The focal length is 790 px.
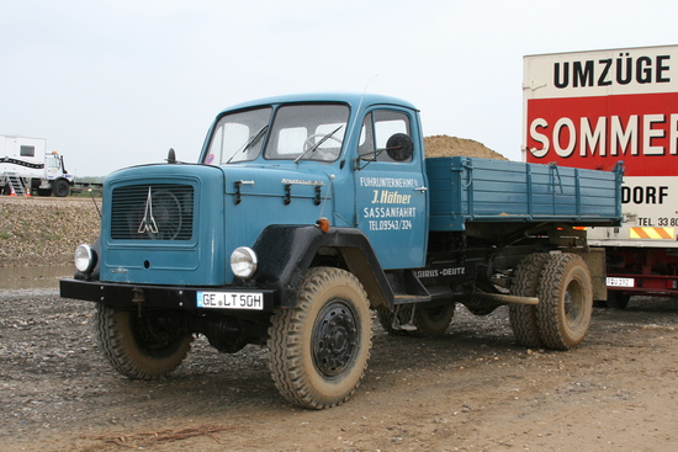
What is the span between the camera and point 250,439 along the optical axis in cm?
524

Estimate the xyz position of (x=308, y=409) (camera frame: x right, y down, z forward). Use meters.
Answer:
(-0.23, 1.41, 6.06)

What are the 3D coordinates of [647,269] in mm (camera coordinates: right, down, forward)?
(4507, 630, 11616)

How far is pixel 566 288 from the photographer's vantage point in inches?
360

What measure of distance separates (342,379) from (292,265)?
1108 mm

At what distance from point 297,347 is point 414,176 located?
2.43 metres

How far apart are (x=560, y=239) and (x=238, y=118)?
4.64 m

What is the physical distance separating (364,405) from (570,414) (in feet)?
5.12

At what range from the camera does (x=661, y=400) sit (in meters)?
6.39

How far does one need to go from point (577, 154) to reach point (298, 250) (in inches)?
280

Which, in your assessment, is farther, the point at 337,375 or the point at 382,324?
the point at 382,324

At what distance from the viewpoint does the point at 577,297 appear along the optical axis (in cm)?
953

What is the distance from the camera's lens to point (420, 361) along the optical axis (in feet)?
27.2

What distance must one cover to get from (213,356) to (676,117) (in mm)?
7158

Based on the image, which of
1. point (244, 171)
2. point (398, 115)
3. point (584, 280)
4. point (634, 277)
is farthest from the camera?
point (634, 277)

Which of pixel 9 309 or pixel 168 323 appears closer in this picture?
pixel 168 323

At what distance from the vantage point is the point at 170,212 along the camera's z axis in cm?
605

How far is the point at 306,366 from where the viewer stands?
586cm

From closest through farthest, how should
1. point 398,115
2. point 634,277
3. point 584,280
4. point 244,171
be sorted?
point 244,171 < point 398,115 < point 584,280 < point 634,277

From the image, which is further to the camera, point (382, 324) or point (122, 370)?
point (382, 324)

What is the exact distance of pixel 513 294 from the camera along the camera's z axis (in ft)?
29.7

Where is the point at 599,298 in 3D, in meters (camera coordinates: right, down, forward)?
(3.32, 0.93, 10.11)

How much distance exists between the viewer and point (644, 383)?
707 centimetres
